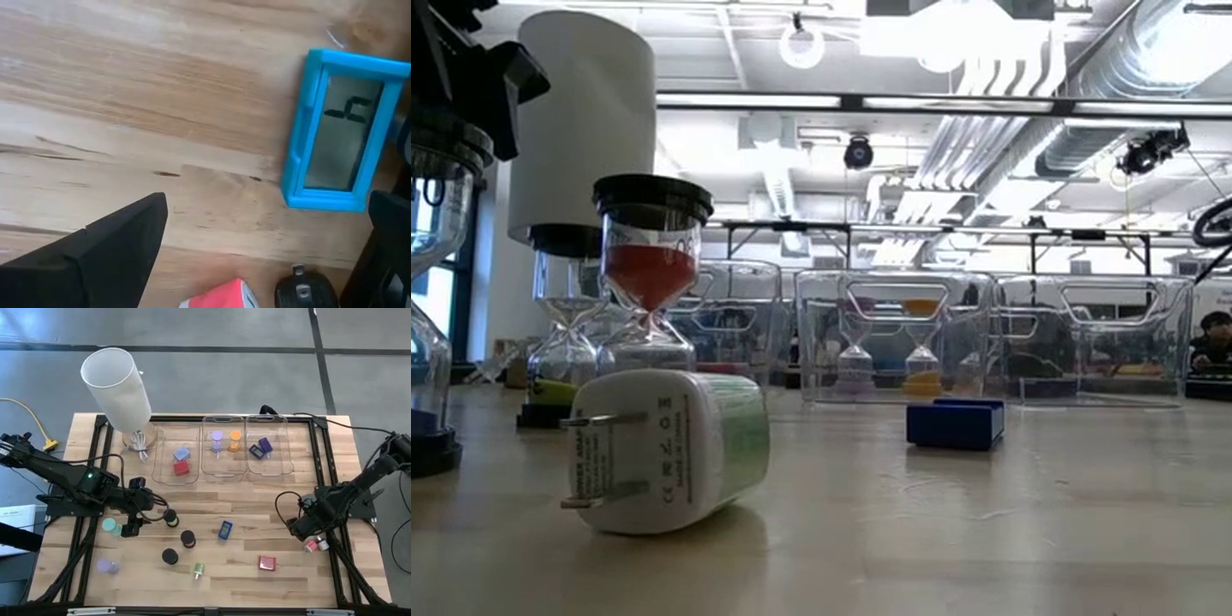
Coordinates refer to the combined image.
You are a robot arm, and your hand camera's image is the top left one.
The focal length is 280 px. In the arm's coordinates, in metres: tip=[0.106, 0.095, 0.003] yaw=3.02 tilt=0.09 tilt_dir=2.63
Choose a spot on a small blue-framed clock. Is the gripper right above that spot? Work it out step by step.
Small blue-framed clock: pixel (341, 128)
Going straight down, the gripper lands at: (267, 177)
Error right in the picture ≈ 0.028 m
Error up in the picture ≈ 0.026 m
Picture right, in the arm's axes = (cos(yaw), sin(yaw)) = (cos(3.02), sin(3.02)) = (-0.993, 0.121)
Picture up, in the arm's axes = (-sin(yaw), cos(yaw)) = (-0.121, -0.993)
Move = error right * picture right + error up * picture up = 0.028 * (-0.993, 0.121) + 0.026 * (-0.121, -0.993) = (-0.031, -0.022) m
New position = tip + move = (0.106, 0.095) + (-0.031, -0.022) = (0.075, 0.073) m
Distance to move = sqrt((-0.031)^2 + (-0.022)^2) = 0.038 m
Lined up (within 0.02 m)? 0.038 >= 0.02, so no
